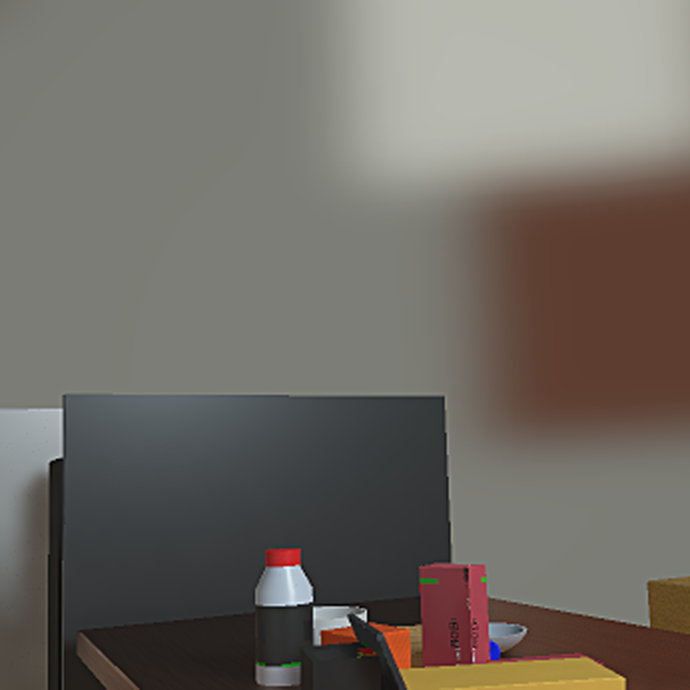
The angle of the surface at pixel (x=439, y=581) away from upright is 0 deg.
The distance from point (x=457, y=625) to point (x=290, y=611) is 14 cm.
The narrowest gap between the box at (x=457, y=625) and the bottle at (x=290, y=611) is 9 cm.
